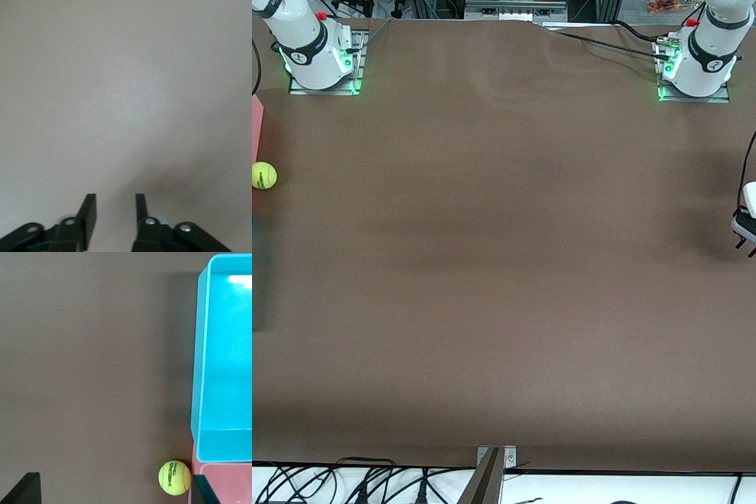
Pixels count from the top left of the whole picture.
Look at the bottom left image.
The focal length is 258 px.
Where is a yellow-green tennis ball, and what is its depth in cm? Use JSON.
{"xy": [173, 477], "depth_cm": 52.5}
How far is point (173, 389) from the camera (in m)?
0.51
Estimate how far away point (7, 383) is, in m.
0.51
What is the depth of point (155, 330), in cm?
47.5
